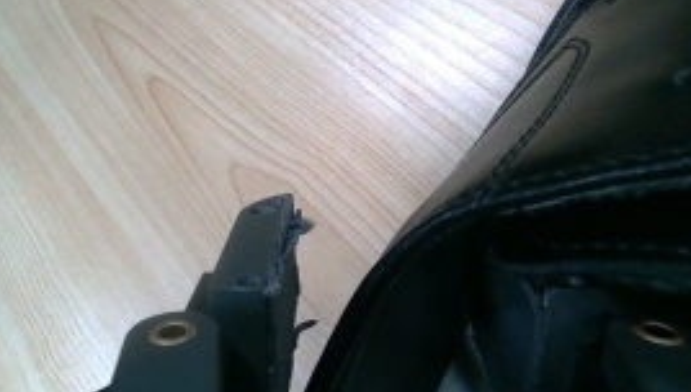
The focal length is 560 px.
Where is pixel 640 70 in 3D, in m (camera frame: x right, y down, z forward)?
(0.033, -0.014, 0.064)

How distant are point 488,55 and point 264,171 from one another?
84 mm

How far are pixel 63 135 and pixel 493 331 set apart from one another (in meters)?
0.206

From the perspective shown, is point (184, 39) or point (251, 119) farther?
point (184, 39)

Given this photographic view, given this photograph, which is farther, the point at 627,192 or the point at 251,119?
the point at 251,119

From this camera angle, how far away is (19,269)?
0.218 m

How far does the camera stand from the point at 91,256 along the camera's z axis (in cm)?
20.8

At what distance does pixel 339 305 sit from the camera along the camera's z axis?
17.0 cm

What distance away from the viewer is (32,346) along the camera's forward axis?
0.669ft

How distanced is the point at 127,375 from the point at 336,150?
13.2 centimetres

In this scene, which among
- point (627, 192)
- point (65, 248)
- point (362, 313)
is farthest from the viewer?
point (65, 248)

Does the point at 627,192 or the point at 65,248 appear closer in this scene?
the point at 627,192

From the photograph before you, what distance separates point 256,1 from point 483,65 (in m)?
0.095

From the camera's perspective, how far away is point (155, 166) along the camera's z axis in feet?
0.692

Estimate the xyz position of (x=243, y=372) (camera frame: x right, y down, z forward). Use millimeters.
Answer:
(-14, 25, 78)

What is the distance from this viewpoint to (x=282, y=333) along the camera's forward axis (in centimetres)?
8.3

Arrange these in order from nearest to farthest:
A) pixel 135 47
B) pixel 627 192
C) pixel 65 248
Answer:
pixel 627 192 → pixel 65 248 → pixel 135 47

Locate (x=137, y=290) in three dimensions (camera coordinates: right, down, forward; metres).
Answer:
(-0.074, 0.033, 0.196)

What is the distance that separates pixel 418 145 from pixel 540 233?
11.0 cm

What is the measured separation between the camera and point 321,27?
206mm

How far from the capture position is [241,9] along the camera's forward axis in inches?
8.72

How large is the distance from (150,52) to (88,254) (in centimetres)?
8.5

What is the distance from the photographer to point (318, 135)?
7.56 inches
